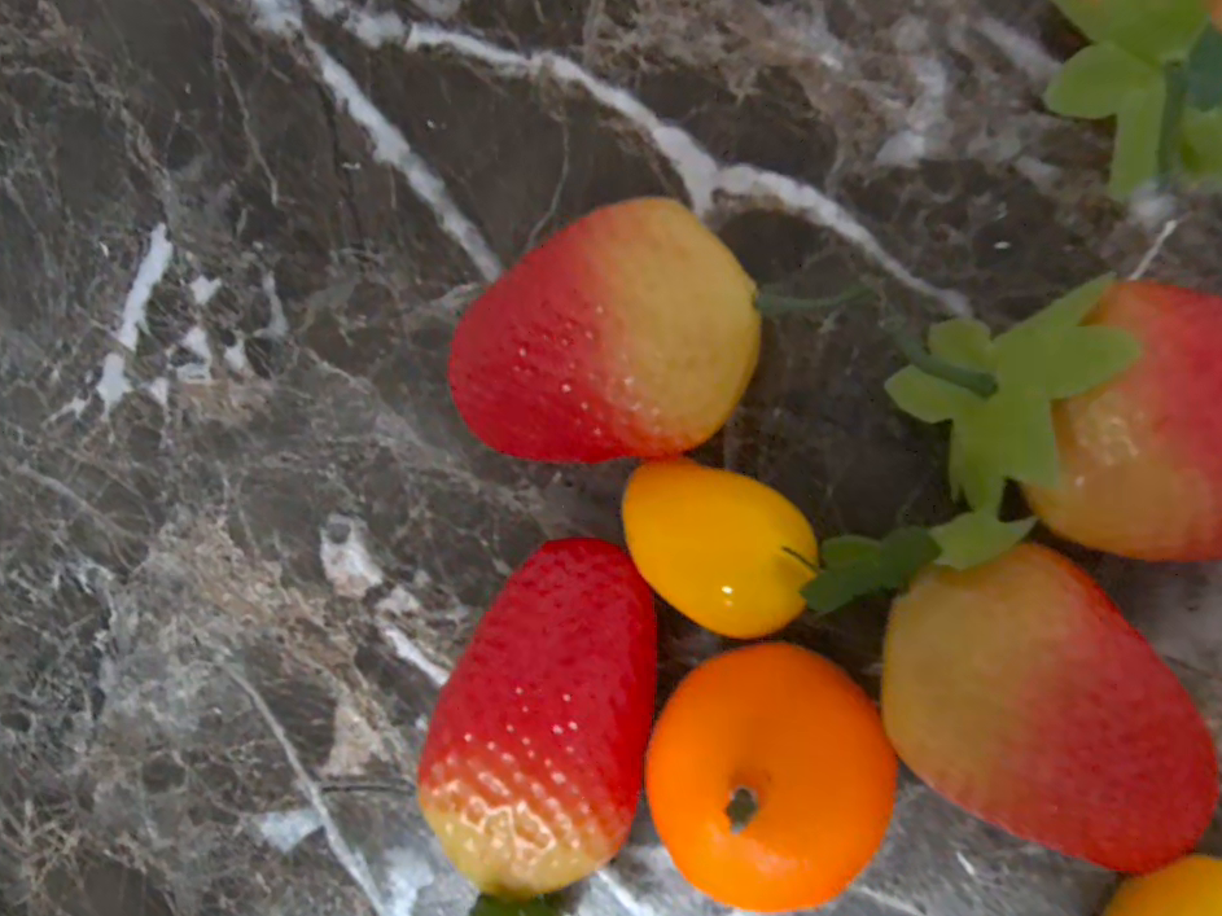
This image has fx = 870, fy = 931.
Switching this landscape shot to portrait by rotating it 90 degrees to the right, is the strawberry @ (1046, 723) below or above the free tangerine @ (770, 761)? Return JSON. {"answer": "below"}
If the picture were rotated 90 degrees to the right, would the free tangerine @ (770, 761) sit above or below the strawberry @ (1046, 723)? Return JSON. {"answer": "above"}
